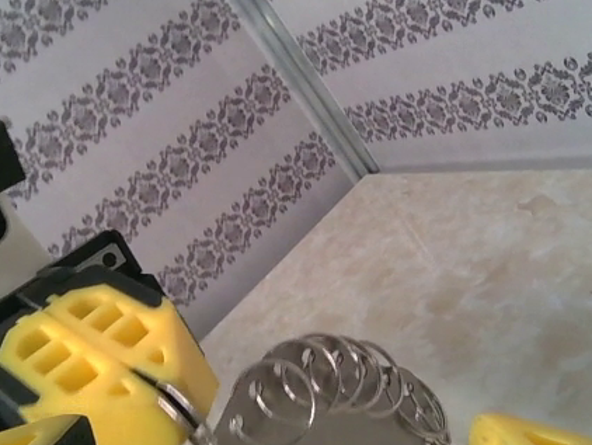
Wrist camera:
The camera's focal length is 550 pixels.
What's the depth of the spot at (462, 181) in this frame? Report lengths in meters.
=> 0.703 m.
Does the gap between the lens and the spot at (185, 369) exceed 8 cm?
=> Yes.
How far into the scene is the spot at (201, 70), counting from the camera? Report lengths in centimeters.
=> 82.5 cm.
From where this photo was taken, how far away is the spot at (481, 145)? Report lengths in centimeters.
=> 71.9 cm.
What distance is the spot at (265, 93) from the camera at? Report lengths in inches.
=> 34.5 in.
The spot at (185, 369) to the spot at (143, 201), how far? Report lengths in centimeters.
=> 68.2 cm.
